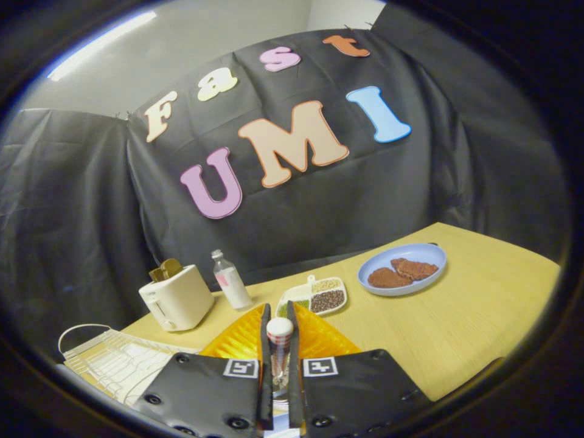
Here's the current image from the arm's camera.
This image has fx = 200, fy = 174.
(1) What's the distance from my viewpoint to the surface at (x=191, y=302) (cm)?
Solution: About 45.0 centimeters.
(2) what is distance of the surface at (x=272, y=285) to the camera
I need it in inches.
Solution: About 24.4 inches.
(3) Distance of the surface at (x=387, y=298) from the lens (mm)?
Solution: About 324 millimeters.
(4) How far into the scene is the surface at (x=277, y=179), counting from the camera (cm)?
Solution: About 76.5 centimeters.
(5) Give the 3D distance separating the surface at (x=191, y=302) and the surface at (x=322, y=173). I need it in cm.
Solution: About 66.4 centimeters.
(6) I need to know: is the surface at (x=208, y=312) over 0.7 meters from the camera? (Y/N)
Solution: N.
